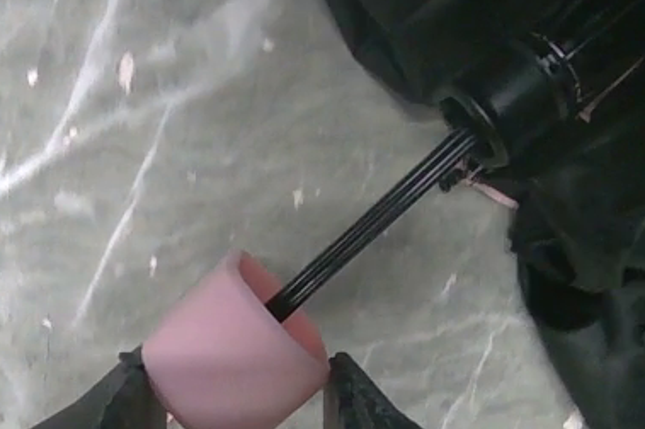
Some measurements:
Is the round pink handle too wide for fingers limited to a 0.5 inches opening? (yes/no)

yes

left or right: which way should the thin black shaft move to be centred horizontally in the shot?

left

The thin black shaft is the destination. Which way should the round pink handle be pushed: left or right?

right

Is the thin black shaft down or up from the round pink handle, going by the image?

up

